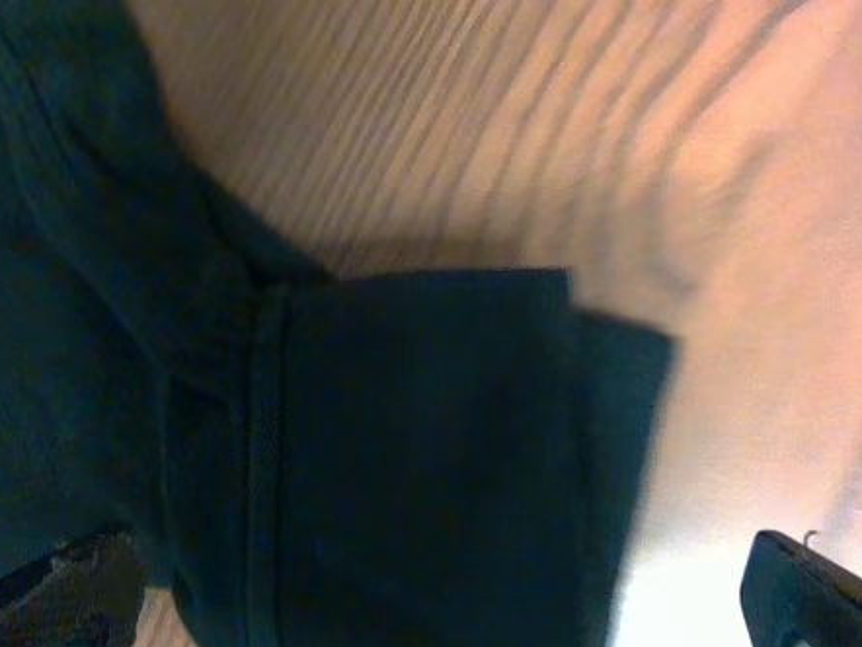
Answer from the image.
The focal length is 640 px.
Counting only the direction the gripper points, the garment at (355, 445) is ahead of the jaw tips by 5 cm.
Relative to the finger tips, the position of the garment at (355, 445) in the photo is higher.
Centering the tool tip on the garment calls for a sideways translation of 2 cm left.
